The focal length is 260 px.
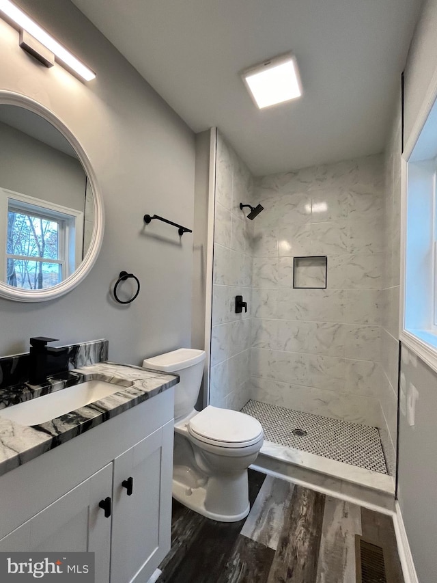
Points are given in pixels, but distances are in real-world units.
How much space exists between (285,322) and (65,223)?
2078 mm

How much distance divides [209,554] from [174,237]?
1720 millimetres

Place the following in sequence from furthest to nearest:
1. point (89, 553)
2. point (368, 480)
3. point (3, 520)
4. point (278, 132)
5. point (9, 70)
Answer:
point (278, 132)
point (368, 480)
point (9, 70)
point (89, 553)
point (3, 520)

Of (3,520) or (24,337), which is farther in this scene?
(24,337)

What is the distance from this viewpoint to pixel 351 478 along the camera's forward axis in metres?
1.58

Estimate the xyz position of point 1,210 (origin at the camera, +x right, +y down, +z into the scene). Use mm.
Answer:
(-793, -296, 950)

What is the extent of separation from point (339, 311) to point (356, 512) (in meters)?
1.45

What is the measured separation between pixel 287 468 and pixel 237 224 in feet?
6.29

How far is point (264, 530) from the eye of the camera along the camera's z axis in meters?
1.34

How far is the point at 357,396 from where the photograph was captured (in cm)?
231

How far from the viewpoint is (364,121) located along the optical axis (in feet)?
6.16

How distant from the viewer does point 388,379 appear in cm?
179

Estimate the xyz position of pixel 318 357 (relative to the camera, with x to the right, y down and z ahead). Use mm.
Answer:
(946, 620, 2463)

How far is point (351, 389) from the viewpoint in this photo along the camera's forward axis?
2.33 metres

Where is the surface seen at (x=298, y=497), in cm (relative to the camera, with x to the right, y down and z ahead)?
(48, 124, 157)

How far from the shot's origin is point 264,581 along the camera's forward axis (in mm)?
1095

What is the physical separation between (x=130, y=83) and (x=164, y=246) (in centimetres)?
92

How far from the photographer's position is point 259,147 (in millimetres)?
2248

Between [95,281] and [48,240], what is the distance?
0.88 ft

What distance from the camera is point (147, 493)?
98 cm

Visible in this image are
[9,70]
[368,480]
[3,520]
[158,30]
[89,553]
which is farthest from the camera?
[368,480]

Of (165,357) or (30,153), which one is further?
(165,357)

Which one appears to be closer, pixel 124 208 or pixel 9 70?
pixel 9 70
